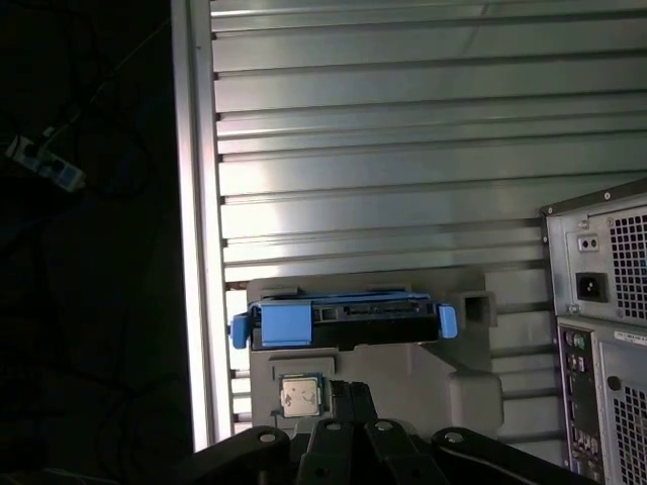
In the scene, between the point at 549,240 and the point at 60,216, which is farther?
the point at 60,216

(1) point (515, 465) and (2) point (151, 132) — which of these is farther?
(2) point (151, 132)

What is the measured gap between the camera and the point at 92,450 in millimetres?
1154

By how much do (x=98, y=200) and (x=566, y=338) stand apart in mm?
1235

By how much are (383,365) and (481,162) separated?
0.21 m

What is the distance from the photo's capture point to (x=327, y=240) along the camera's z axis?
0.37 metres

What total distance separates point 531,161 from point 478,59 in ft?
0.36

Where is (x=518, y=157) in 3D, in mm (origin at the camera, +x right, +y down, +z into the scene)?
(186, -87, 381)

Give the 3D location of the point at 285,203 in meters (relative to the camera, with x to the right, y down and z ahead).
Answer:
(-0.035, -0.041, 0.372)

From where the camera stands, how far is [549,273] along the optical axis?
37.3 cm

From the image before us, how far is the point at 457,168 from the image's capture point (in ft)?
1.24

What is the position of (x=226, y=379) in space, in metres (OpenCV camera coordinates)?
(-0.088, 0.119, 0.362)

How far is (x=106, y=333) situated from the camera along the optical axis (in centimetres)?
116.3

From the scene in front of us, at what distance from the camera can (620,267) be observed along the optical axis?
30.1 centimetres

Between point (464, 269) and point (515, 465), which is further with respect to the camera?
point (464, 269)

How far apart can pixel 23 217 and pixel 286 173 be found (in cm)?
116.2

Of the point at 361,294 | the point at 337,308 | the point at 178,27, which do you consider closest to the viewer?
the point at 337,308

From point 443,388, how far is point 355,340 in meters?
0.07

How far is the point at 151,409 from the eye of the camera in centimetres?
116.0

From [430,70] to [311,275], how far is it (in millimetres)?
227

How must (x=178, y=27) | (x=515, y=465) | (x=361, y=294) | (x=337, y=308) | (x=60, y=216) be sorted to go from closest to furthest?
(x=515, y=465) < (x=337, y=308) < (x=361, y=294) < (x=178, y=27) < (x=60, y=216)

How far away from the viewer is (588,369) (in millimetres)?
322

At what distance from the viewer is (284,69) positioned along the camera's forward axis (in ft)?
1.25
